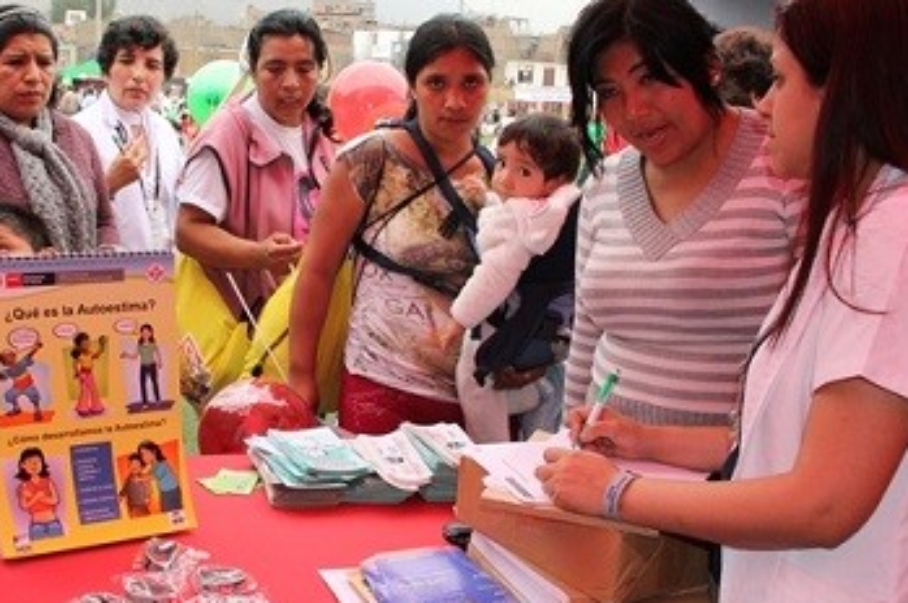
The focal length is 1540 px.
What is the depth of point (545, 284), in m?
2.796
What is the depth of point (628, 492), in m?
1.826
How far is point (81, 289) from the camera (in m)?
2.109
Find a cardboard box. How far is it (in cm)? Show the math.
Location: (581, 544)
Edge pixels: (459, 502), (701, 583)
Apparent size = sqrt((701 - 459)**2 + (583 - 502)**2) = 255 px
Actual size ~ 31.8 cm
Depth = focal length * actual size / apparent size = 1540 * 31.8 / 255 = 192.0 cm
